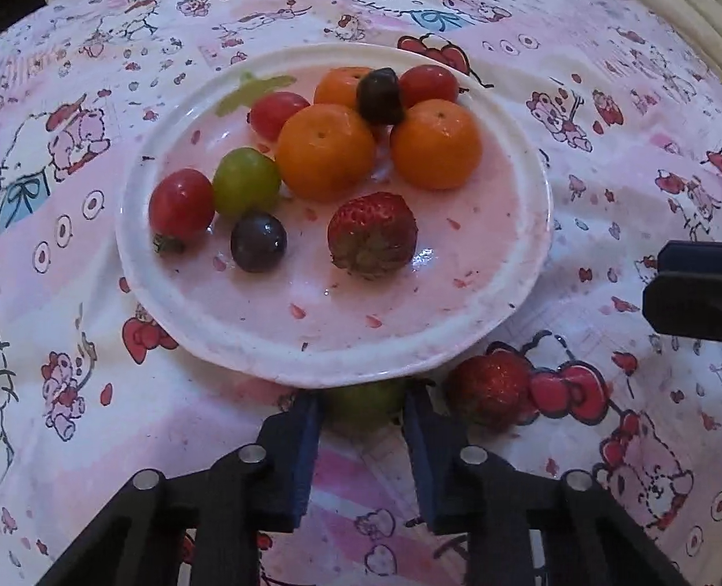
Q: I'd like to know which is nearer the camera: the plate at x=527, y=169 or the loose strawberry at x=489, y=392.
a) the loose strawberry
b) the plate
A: a)
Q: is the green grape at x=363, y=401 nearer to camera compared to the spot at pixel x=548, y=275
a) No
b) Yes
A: b)
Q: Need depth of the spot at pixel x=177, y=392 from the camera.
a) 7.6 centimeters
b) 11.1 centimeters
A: b)
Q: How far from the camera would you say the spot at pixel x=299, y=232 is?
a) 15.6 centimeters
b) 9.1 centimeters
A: a)
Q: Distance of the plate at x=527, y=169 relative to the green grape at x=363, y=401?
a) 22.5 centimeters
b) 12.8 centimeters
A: b)
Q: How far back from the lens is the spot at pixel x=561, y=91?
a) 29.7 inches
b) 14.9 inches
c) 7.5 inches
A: c)
